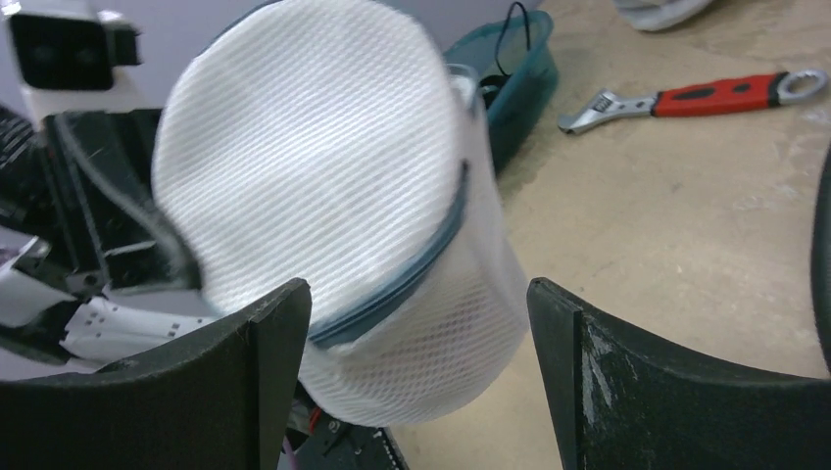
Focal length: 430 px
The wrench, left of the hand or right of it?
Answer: right
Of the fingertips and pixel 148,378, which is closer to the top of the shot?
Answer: the fingertips
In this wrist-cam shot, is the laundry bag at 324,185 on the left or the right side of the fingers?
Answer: left
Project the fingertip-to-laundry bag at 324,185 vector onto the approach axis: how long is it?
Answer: 5 cm
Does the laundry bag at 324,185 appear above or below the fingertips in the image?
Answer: above
